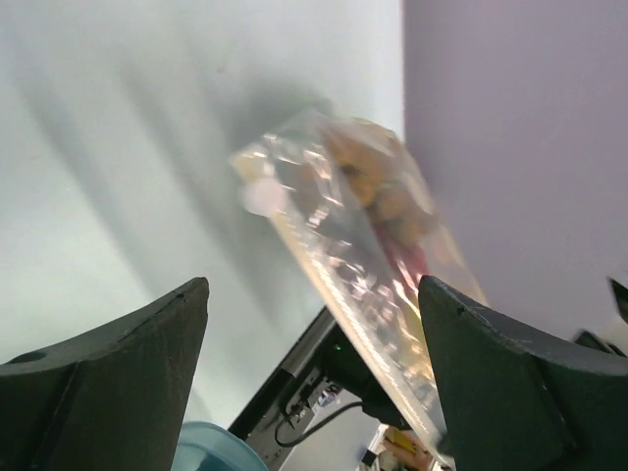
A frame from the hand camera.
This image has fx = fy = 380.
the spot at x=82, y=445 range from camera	7 cm
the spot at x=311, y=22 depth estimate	30 cm
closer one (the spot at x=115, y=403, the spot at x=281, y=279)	The spot at x=115, y=403
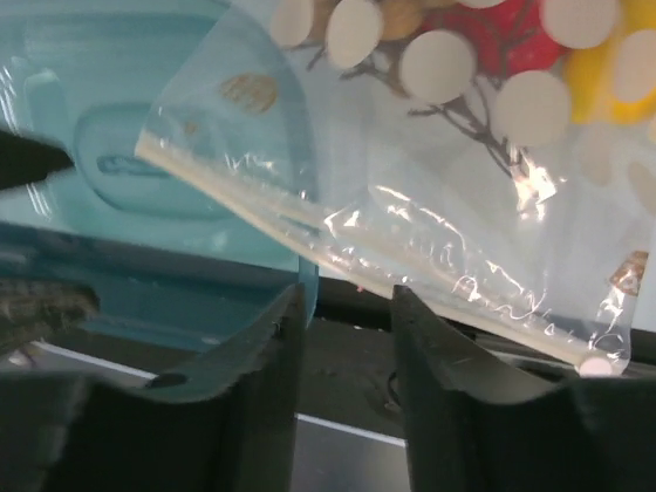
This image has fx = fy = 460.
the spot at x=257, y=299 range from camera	43 cm
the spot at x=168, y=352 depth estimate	51 cm
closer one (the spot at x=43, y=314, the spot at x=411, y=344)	The spot at x=411, y=344
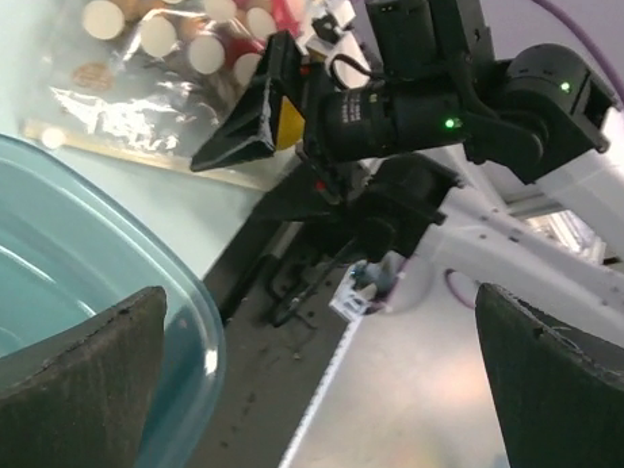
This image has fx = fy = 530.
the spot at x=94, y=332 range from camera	11 cm
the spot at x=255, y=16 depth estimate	46 cm
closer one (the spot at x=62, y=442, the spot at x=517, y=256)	The spot at x=62, y=442
